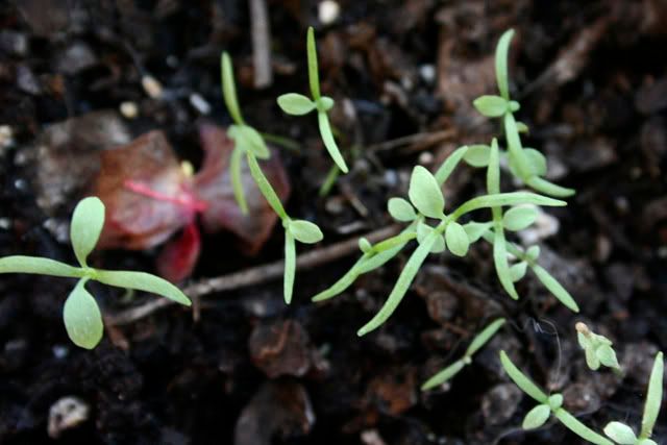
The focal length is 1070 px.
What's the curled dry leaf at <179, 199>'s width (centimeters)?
About 3.4 centimeters.

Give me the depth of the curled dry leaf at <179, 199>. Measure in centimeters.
About 19.7 centimeters.

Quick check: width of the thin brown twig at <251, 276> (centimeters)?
About 0.3 centimeters.

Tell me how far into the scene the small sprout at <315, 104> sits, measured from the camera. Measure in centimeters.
About 17.1 centimeters.

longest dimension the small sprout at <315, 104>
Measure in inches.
About 0.9 inches.

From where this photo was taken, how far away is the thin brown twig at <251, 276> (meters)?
About 0.191 meters.

